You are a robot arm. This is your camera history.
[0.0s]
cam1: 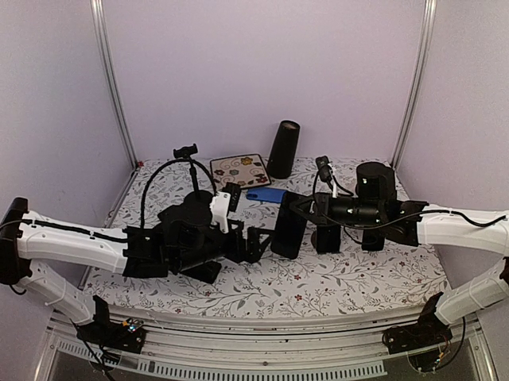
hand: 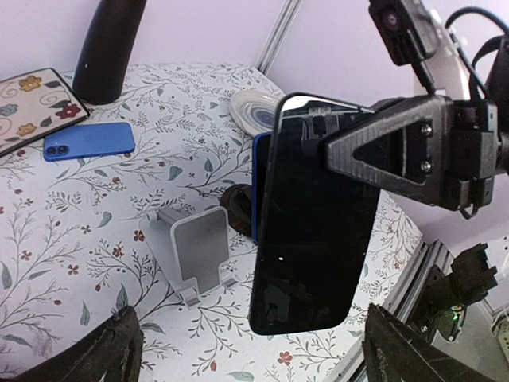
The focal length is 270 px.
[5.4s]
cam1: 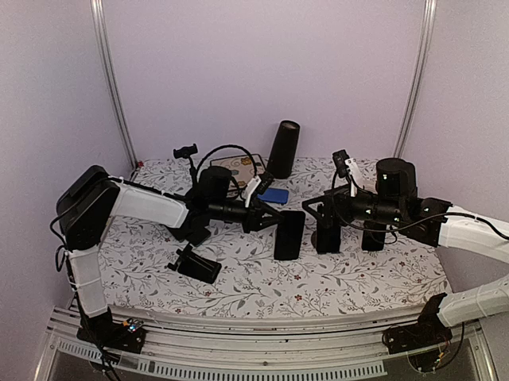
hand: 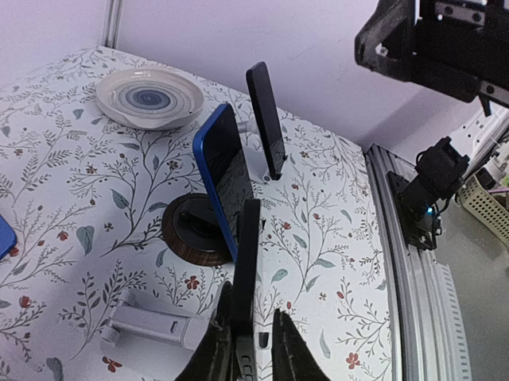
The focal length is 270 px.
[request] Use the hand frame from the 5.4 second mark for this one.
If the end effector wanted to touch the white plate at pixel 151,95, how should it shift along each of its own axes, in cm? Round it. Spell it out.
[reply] Seventeen centimetres to the left / five centimetres up / thirty-nine centimetres forward
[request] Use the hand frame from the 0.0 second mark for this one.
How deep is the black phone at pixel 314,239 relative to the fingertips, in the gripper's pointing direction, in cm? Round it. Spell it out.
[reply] Six centimetres
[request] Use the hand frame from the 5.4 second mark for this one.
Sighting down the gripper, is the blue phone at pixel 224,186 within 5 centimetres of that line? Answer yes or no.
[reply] Yes
